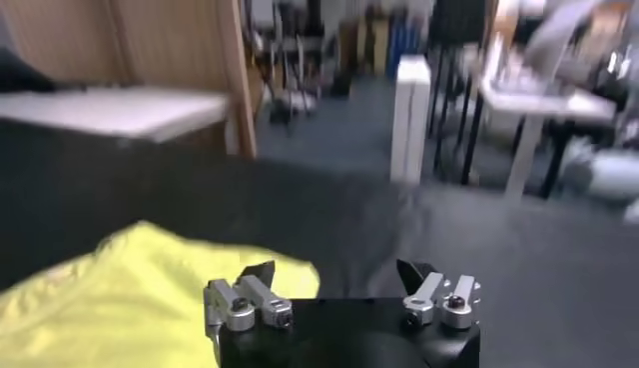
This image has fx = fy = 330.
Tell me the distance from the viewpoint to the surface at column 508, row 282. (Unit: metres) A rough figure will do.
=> around 0.36 m
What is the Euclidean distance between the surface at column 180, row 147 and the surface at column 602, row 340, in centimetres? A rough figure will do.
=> around 78 cm
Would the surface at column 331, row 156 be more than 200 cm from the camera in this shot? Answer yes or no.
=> yes
